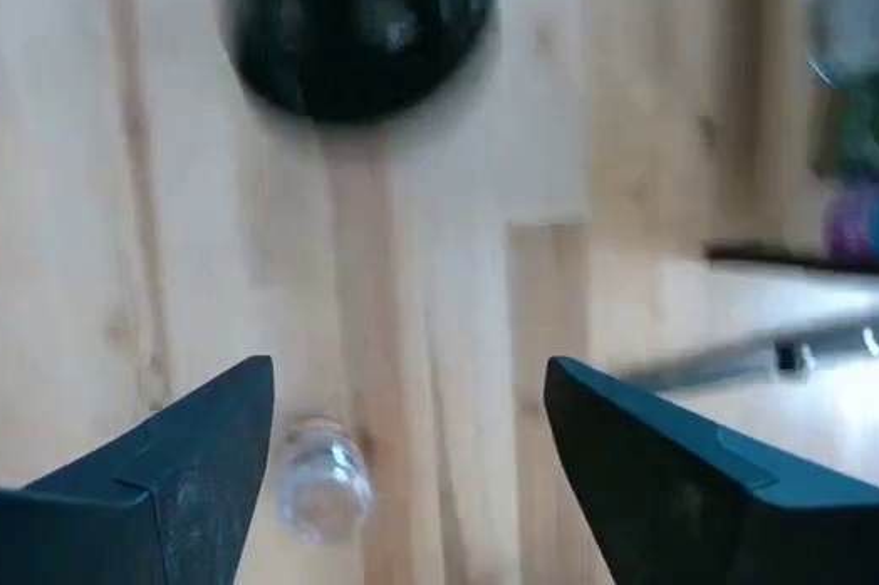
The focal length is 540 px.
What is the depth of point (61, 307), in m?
0.246
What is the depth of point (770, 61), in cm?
24.3
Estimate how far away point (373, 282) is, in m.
0.265
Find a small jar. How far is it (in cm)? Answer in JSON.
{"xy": [321, 478], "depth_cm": 22.2}
